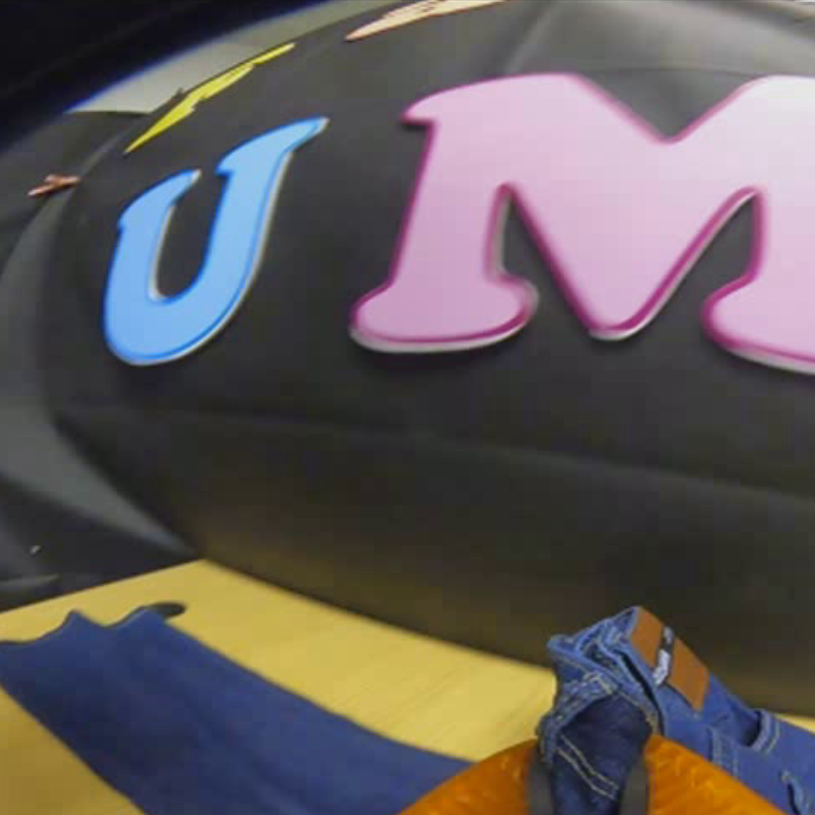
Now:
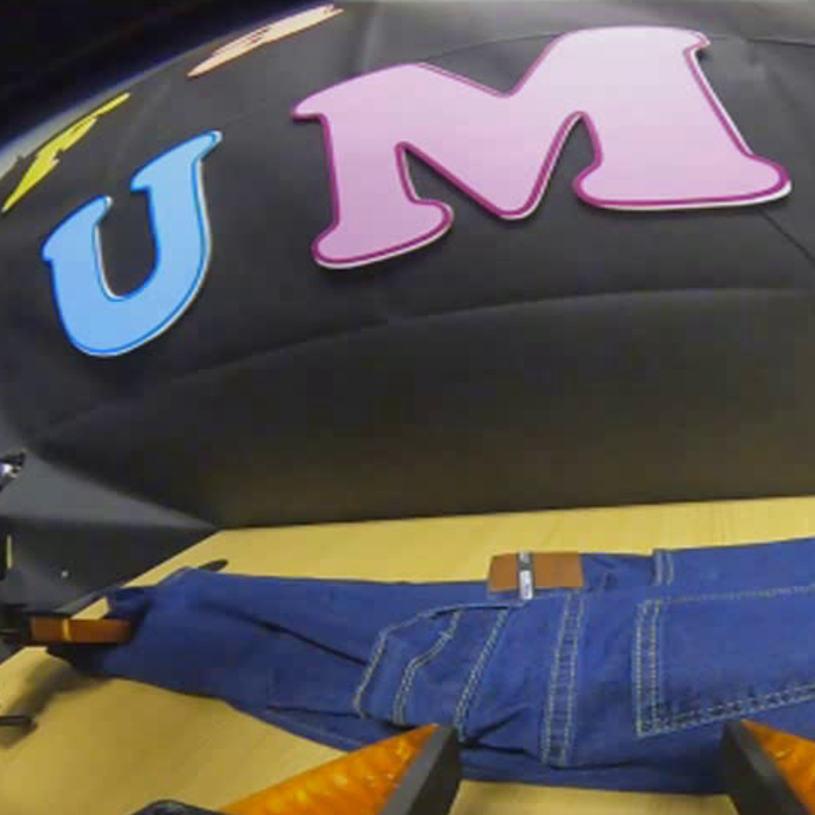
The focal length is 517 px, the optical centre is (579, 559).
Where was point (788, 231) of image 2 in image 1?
out of view
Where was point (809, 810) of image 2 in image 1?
on the gripper
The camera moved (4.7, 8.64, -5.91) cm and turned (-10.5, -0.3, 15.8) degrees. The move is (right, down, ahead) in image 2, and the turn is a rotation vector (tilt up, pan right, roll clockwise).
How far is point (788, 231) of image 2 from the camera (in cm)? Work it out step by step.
Match in image 1: out of view, so can't triangulate
Depth ≈ 26.1 cm
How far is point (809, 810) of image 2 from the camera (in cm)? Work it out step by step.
Match in image 1: it moves with the camera, so can't triangulate
Depth ≈ 8.9 cm
